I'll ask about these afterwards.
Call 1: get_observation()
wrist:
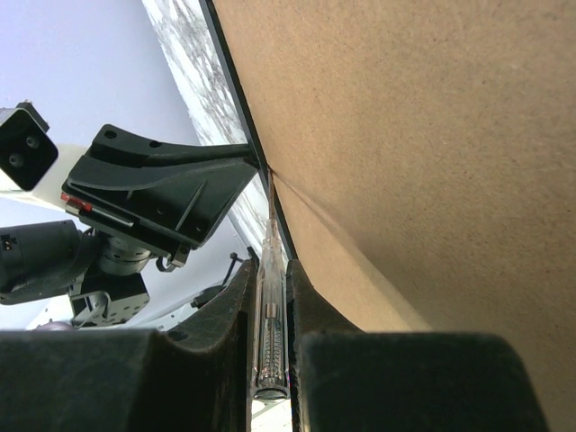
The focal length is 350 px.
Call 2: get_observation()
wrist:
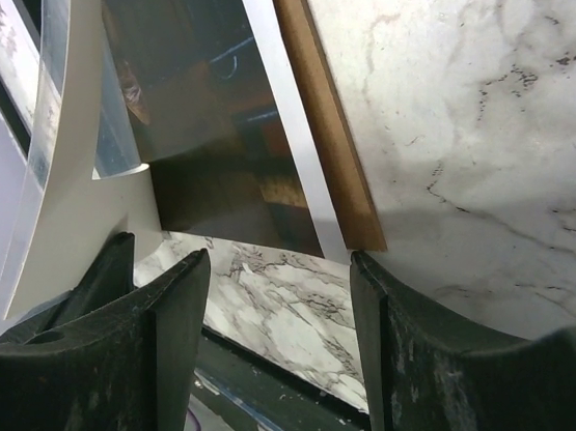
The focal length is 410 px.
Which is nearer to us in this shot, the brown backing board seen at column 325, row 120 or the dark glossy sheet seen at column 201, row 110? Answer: The brown backing board is in front.
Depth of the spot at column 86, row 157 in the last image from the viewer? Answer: 14.6 cm from the camera.
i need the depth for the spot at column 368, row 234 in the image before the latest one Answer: Depth: 13.0 cm.
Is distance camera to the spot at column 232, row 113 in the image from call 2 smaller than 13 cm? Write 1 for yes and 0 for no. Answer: 0
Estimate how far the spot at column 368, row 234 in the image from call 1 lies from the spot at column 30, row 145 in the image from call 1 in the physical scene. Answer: Straight line: 23.4 cm.
